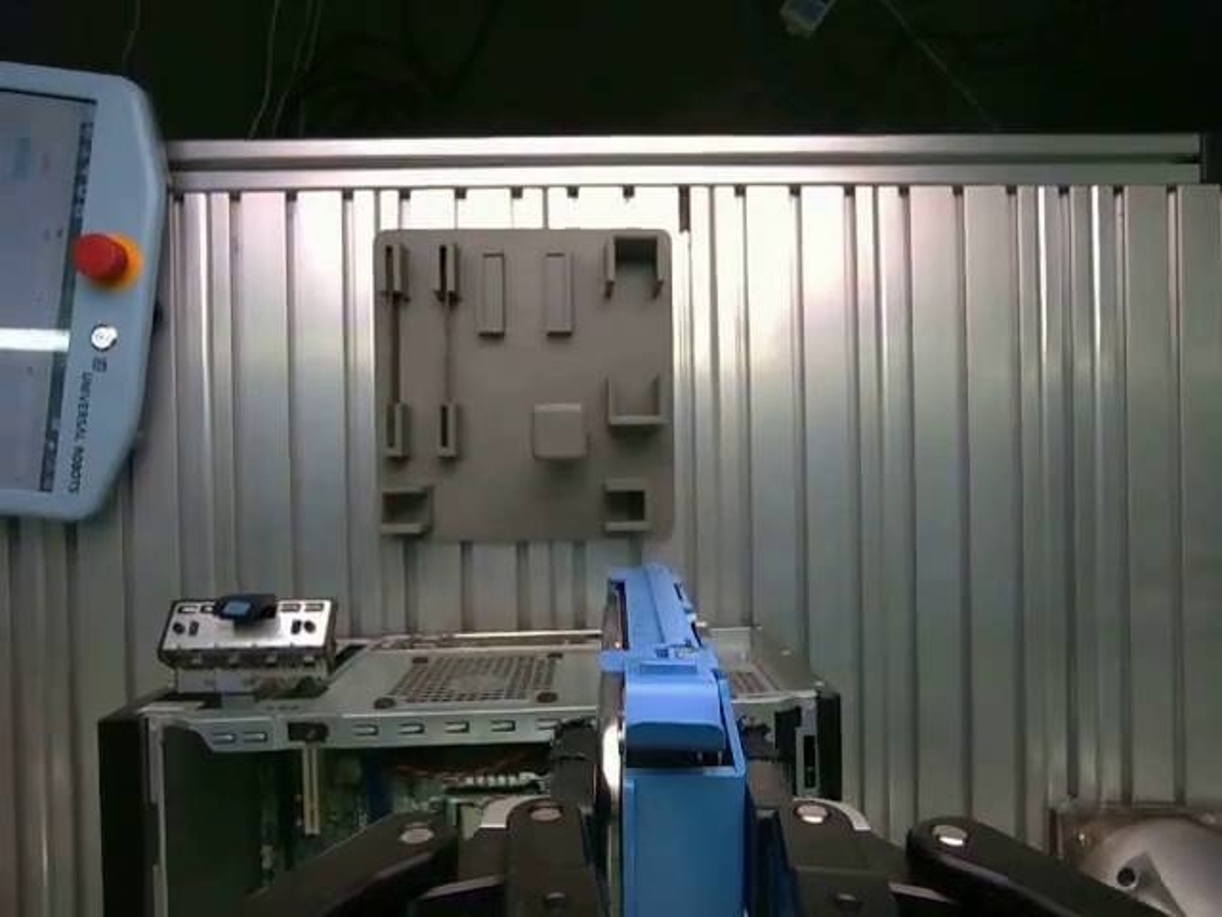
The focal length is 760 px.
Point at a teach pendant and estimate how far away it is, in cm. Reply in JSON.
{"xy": [58, 285], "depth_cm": 49.5}
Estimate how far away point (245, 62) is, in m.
1.37
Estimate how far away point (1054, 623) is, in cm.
54.7
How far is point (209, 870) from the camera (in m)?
0.43
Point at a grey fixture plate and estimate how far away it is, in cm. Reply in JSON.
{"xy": [526, 383], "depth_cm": 53.0}
